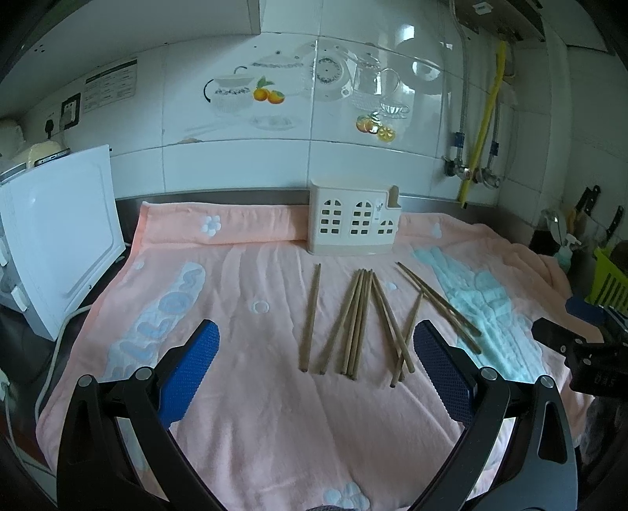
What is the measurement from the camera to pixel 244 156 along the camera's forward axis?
18.42 inches

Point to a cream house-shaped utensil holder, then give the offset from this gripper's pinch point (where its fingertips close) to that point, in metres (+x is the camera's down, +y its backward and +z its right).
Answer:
(353, 216), offset (-0.108, -0.335, 0.073)

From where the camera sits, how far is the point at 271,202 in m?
0.502

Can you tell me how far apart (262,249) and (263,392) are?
32.0 cm

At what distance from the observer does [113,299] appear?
0.296 meters

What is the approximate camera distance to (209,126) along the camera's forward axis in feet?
1.375

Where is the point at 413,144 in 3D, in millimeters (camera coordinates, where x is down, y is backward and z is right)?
(-269, -517, 239)

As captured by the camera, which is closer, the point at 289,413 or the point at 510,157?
the point at 289,413

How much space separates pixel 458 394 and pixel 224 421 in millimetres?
216

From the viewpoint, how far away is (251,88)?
398 millimetres

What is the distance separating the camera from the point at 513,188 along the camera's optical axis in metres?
0.571

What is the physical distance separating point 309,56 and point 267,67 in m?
0.091

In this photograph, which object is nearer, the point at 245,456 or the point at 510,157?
the point at 245,456

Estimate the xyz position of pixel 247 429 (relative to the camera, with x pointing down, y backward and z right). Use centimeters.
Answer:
(16.7, -17.9, -6.5)

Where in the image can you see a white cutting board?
[59, 235]

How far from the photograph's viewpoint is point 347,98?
0.442 meters

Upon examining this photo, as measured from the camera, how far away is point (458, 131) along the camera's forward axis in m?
0.513

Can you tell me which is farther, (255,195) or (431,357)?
(255,195)

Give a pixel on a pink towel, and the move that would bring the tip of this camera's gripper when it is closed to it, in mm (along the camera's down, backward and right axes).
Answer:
(255, 412), offset (123, -68, -60)

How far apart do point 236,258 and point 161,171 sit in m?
0.273
